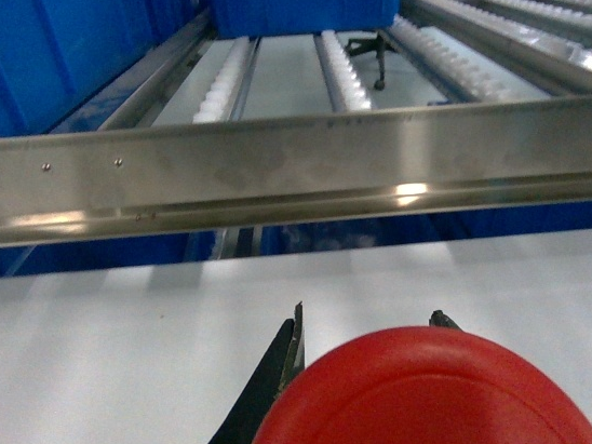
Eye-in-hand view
Q: How far from the camera would you say the surface at [249, 41] is? In millimeters, please. Reply in plain English.
A: 804 mm from the camera.
Q: Which of the red button at [434, 414] and the surface at [583, 159] is the camera farther from? Reply in plain English.
A: The surface at [583, 159] is deeper.
Q: In this picture, how far from the camera is the surface at [64, 307]? In millimeters, please. Reply in plain English.
A: The surface at [64, 307] sits about 439 mm away.
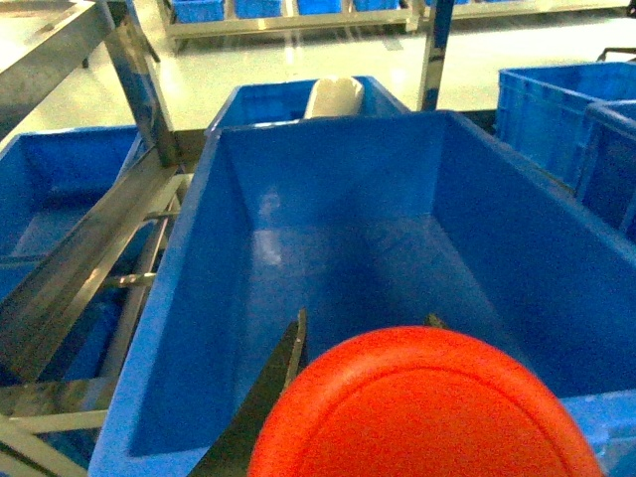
Q: How far from the camera would you say the red button at [422, 407] is? In millimeters, please. Reply in plain English.
A: 64 mm from the camera.
Q: Which of the surface at [563, 177] and the surface at [163, 415] is the camera farther from? Reply in plain English.
A: The surface at [563, 177] is deeper.
Q: In this picture, how far from the camera is the surface at [238, 363]? In millimeters, please. Reply in plain English.
A: The surface at [238, 363] sits about 439 mm away.
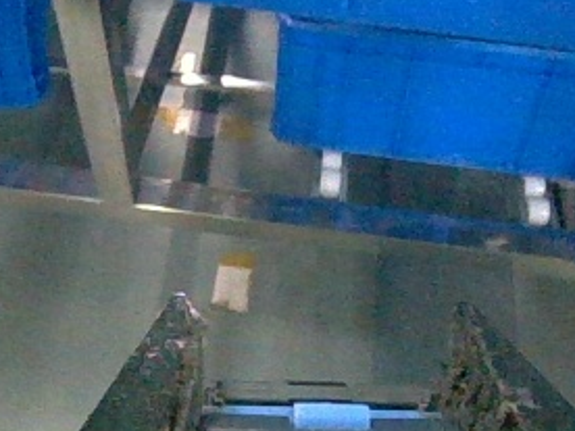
Q: How far from the camera would you say the surface at [311, 59] is? In millimeters, please. Reply in plain English.
A: 859 mm from the camera.
Q: Which of the surface at [130, 121] and the surface at [182, 92] is the camera farther from? Reply in plain English.
A: The surface at [182, 92] is deeper.
Q: In this picture, how far from the camera is the surface at [338, 86]? In millimeters, please. Reply in plain English.
A: The surface at [338, 86] sits about 881 mm away.
